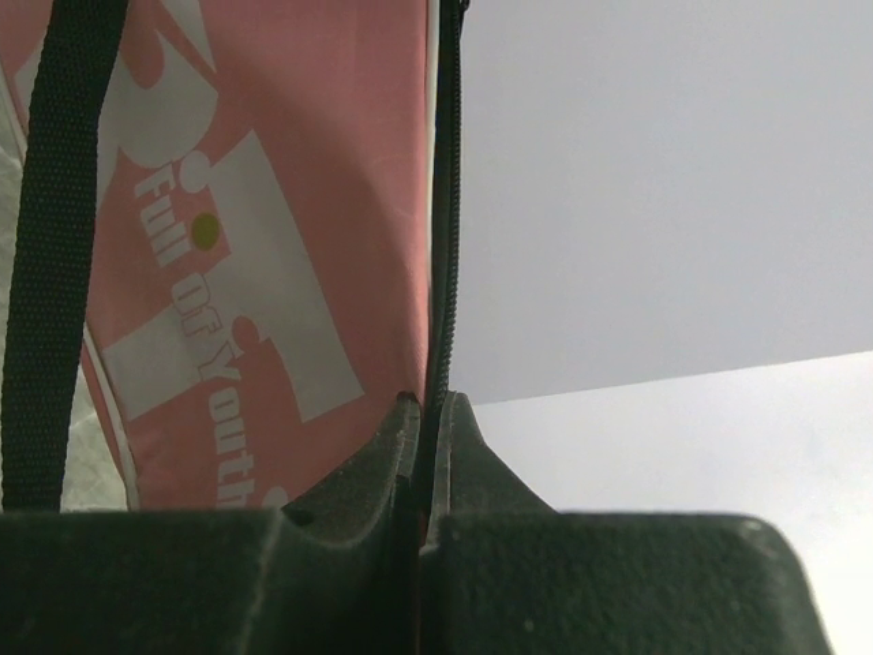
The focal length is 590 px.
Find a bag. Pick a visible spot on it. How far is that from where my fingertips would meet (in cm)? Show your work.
Where the fingertips would meet: at (433, 399), depth ≈ 14.9 cm
Bag: at (227, 123), depth ≈ 16.9 cm
Forward = object depth − fingertip depth = 16.9 − 14.9 = 2.0 cm
Right of the fingertips ≈ -6.0 cm
Down from the fingertips ≈ -7.6 cm
Distance = √(forward² + right² + down²) = √(2.0² + (-6.0)² + (-7.6)²) = 9.9 cm
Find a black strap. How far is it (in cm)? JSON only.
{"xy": [94, 37], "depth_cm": 16.7}
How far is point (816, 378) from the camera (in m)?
0.872
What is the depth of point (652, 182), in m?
0.721
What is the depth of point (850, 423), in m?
0.801
